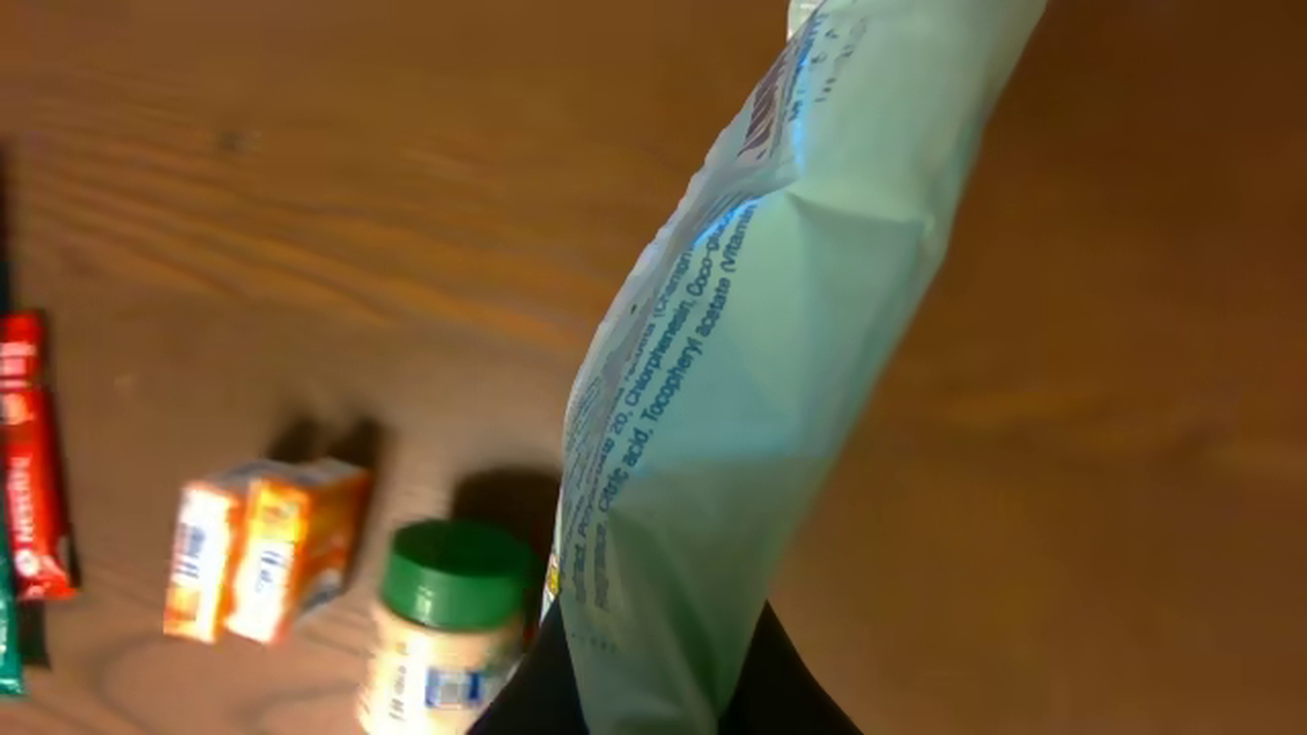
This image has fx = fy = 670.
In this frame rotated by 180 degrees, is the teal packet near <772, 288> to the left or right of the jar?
left
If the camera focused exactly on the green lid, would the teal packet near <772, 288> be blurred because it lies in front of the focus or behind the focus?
in front of the focus
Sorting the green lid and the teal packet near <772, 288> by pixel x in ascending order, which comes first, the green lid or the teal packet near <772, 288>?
the green lid
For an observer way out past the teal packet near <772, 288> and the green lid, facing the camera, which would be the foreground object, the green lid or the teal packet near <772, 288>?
the green lid
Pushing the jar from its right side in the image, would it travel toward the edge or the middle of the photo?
the edge
